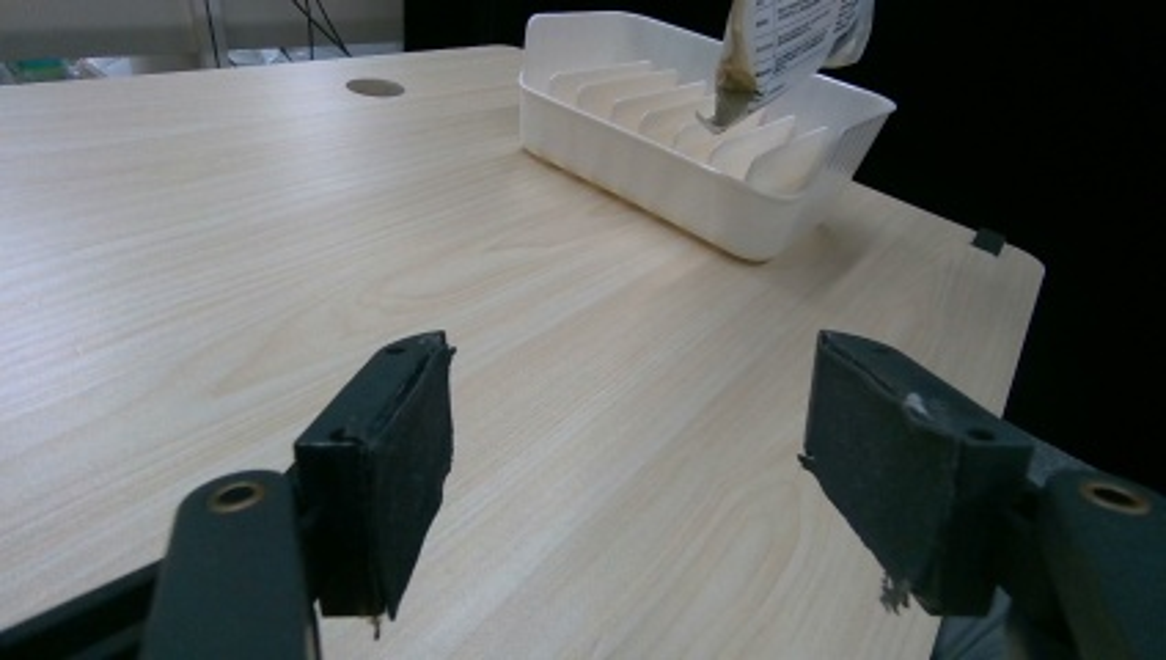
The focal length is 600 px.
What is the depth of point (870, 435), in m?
0.083
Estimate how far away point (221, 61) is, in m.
1.502
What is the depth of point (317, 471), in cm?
6.7
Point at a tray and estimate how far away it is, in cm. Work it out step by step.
Pixel: (647, 152)
Opposite edges: (518, 79), (839, 186)
Size in pixels = sqrt((839 - 518)^2 + (186 - 79)^2) = 338 px
Real size ≈ 23.3 cm
Depth = focal length * real size / size in pixels = 600 * 23.3 / 338 = 41.4 cm
